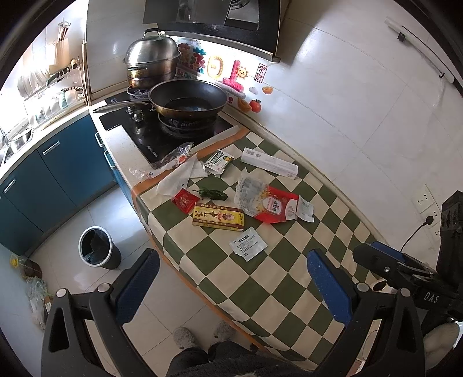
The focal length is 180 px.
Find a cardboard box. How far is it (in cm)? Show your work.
Position in the image: (206, 215)
Opposite edges: (193, 213), (243, 220)
Size in pixels = √((243 - 193)² + (220 - 213)²) = 50 px
Real size ≈ 14.0 cm
Depth = focal length · real size / size in pixels = 180 · 14.0 / 50 = 50.4 cm
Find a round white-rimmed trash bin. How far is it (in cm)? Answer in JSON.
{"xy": [97, 249], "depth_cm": 87.2}
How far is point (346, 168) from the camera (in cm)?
56.6
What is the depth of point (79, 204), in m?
1.05
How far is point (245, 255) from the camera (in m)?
0.45
